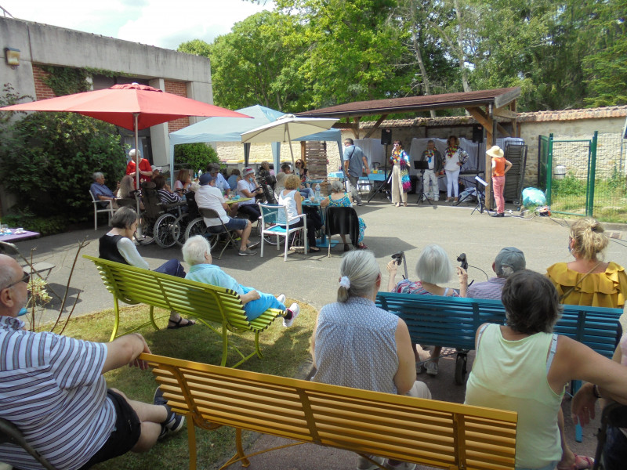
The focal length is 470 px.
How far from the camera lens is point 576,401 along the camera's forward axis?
85.4 inches

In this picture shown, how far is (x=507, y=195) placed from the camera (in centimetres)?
1341

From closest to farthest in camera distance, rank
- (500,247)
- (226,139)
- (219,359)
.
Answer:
1. (219,359)
2. (500,247)
3. (226,139)

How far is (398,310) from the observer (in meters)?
3.26

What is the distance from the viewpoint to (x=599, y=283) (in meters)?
3.21

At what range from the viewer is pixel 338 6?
26.7 metres

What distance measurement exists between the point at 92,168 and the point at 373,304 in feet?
33.5

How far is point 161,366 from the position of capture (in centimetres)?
230

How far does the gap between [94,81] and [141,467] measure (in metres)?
12.7

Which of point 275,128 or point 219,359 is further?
point 275,128

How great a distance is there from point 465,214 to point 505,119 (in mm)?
4629

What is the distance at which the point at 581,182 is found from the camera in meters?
13.7

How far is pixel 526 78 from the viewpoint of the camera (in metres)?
27.0

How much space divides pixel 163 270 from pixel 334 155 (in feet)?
55.3

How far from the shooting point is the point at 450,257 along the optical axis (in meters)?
7.26

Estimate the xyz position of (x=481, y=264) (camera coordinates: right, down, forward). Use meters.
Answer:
(2.48, 0.43, 6.88)

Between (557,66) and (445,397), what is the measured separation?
29665 mm

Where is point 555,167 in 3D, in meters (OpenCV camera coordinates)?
(7.69, -2.16, 14.84)

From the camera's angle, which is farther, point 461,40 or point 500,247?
point 461,40

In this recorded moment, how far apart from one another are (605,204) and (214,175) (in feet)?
28.9

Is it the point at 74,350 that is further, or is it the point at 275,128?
the point at 275,128

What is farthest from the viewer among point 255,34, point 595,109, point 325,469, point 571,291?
point 255,34

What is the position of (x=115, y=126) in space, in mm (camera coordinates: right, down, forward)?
(-5128, -2813, 12086)
